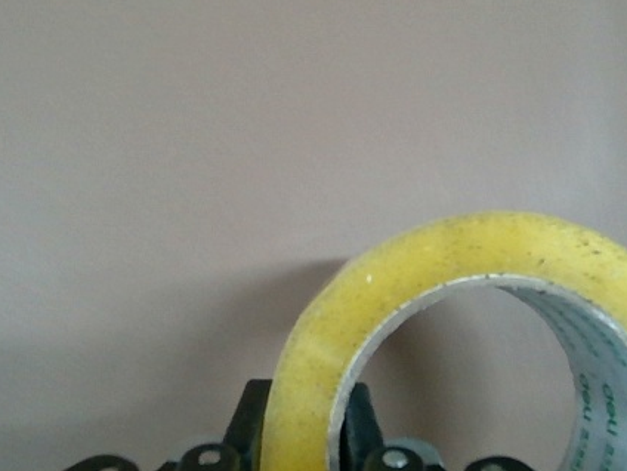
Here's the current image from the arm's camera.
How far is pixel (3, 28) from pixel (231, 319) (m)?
0.14

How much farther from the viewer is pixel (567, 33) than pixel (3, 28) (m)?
0.03

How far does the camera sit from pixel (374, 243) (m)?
0.23

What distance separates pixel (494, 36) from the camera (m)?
0.25

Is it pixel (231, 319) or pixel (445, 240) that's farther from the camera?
pixel (231, 319)

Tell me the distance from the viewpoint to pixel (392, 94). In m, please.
0.24

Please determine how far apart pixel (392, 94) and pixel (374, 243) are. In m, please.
0.06

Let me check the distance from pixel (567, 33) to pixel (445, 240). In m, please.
0.17

